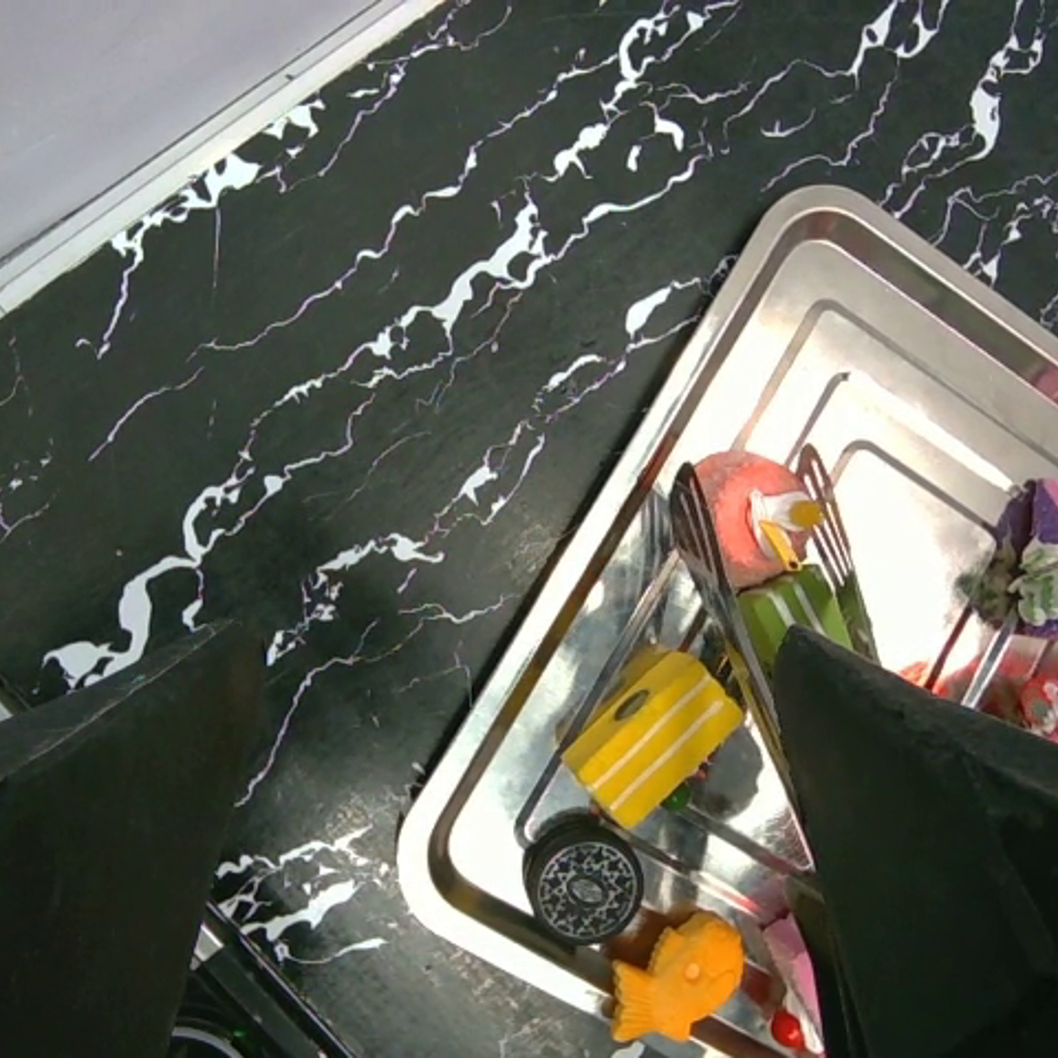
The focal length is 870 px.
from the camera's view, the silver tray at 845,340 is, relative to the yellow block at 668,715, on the right.
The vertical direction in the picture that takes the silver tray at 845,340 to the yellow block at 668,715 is down.
